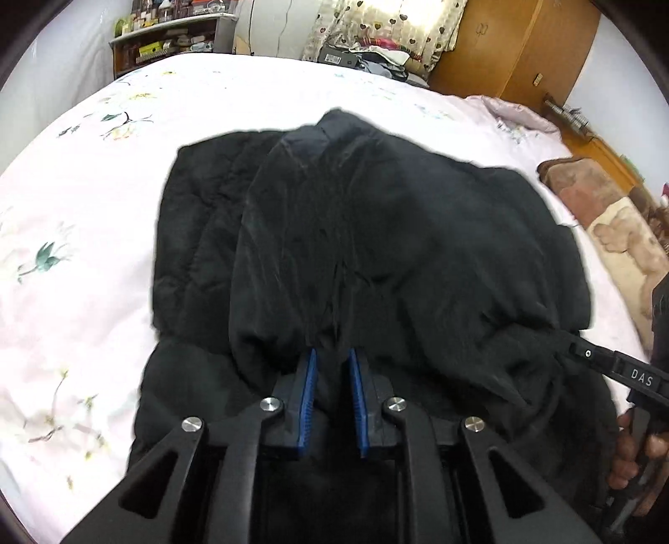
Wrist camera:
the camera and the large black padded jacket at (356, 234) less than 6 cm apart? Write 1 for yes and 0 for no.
0
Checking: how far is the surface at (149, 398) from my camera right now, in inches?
3.7 in
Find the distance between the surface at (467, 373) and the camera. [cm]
11.3 cm
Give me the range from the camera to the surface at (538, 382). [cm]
11.4 cm
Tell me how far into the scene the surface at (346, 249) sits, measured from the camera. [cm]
13.8 cm
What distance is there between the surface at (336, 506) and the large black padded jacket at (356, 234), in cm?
13.8 cm
